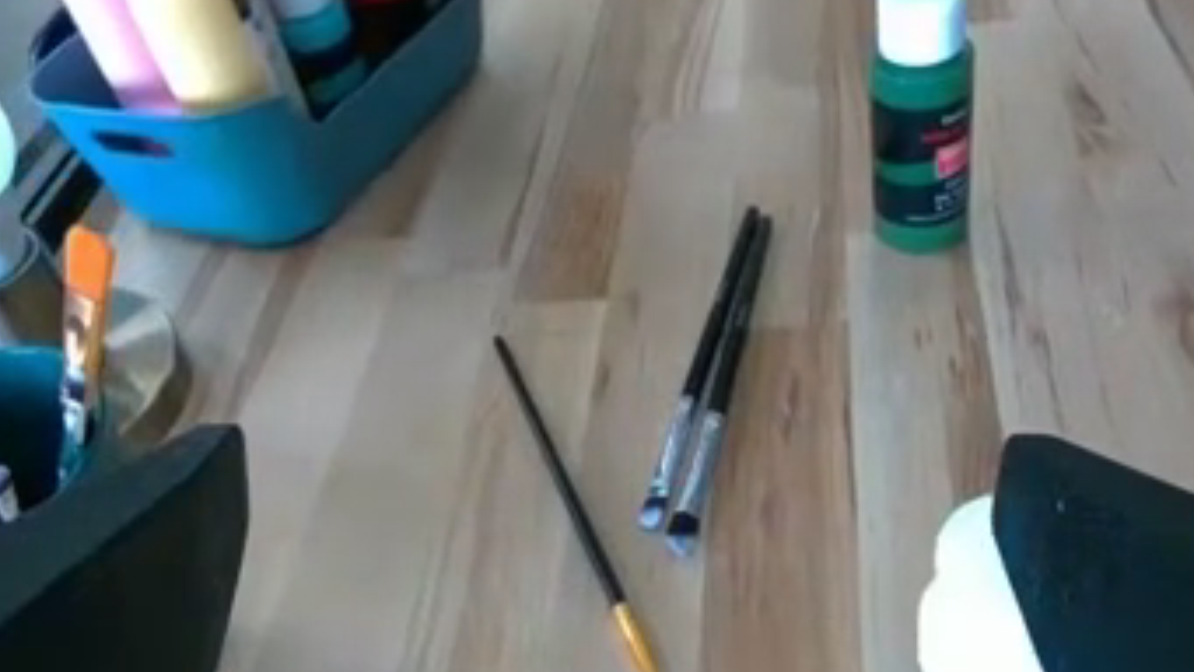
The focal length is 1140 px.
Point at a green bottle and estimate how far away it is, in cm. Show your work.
Pixel: (919, 85)
Opposite edges: (873, 108), (968, 108)
Size in the image = 968 - 873 = 95 px
True size ≈ 3.0 cm
Depth = focal length · true size / size in the image = 1140 · 3.0 / 95 = 36.0 cm
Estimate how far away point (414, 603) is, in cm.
34.8
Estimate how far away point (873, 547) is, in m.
0.327
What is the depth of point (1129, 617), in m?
0.087
